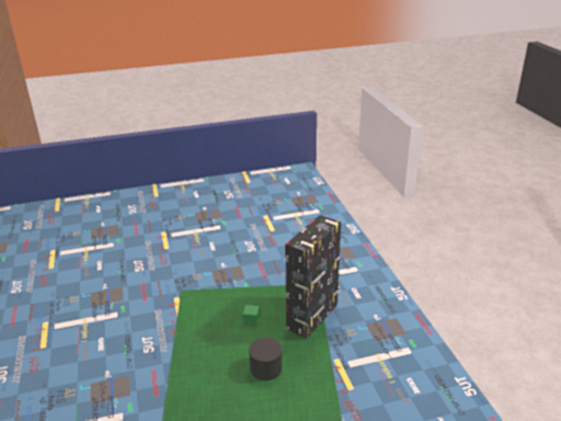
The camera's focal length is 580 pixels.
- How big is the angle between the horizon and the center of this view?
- 31°.
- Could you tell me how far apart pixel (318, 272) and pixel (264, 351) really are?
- 136 millimeters.
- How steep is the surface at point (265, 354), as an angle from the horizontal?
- 1°.
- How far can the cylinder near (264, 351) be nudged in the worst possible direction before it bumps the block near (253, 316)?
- 71 millimeters.
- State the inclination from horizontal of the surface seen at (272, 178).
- 0°.
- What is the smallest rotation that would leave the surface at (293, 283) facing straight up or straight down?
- 90°.
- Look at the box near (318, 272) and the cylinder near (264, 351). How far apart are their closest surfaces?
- 59 millimeters.
